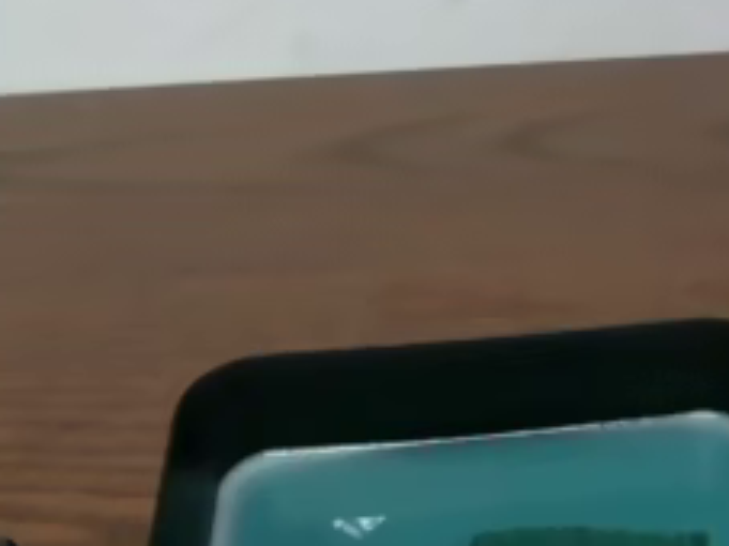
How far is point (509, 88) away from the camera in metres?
0.571

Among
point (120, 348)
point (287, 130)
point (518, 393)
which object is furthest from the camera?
point (287, 130)

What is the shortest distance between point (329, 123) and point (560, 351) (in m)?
0.265

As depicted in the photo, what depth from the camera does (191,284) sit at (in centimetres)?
43.9

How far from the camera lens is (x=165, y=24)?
0.589 meters

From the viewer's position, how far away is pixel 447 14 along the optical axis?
0.579 meters

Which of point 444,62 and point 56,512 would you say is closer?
point 56,512

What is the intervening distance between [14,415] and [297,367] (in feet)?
0.388

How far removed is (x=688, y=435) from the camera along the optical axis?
0.327 m

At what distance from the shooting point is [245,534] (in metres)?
0.311

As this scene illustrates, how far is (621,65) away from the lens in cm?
58.4

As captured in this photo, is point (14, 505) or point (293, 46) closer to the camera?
point (14, 505)

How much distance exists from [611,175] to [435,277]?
11.5 centimetres

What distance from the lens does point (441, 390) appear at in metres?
0.329

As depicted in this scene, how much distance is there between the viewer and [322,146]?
0.533m

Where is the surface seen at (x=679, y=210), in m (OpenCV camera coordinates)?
(0.139, -0.028, 0.451)

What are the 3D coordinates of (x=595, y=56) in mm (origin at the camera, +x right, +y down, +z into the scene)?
(133, -125, 589)

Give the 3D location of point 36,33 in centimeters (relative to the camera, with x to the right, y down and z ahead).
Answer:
(-18.4, -13.6, 59.5)

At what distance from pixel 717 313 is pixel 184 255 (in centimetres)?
22.3

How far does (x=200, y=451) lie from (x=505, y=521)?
9.4cm

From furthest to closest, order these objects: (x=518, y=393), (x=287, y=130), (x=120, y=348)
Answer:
(x=287, y=130), (x=120, y=348), (x=518, y=393)

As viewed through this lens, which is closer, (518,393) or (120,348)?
(518,393)

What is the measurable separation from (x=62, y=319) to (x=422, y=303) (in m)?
0.144
